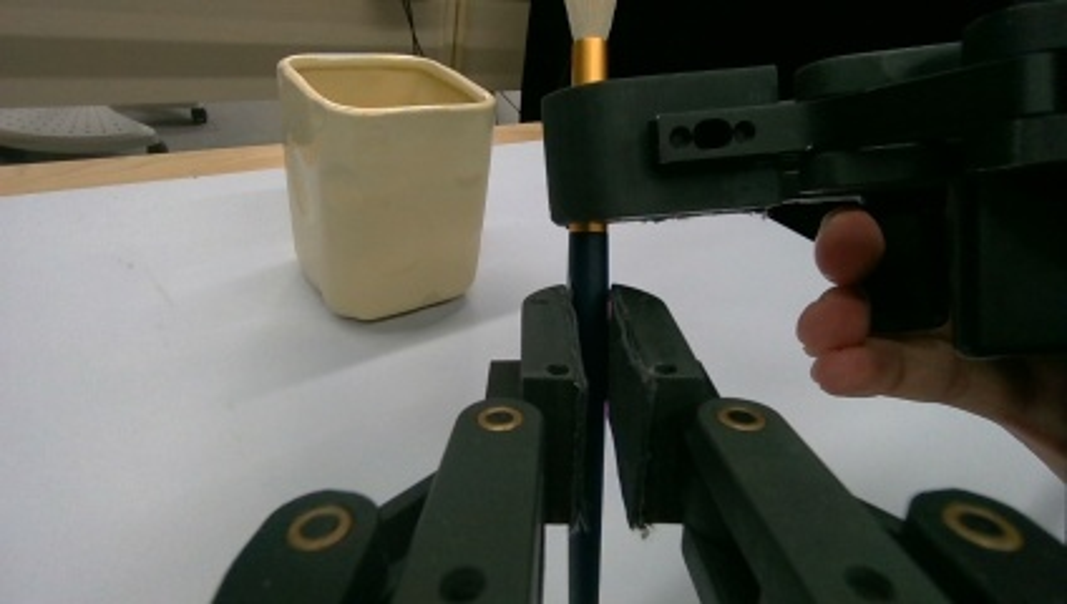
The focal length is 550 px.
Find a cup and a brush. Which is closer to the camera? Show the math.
Cup: pixel (386, 119), depth ~ 21.1 cm
Brush: pixel (590, 262), depth ~ 9.4 cm
Compare the depths: 9.4 < 21.1
Closer: brush
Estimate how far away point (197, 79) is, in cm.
121.6
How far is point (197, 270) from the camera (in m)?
0.29
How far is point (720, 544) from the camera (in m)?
0.06
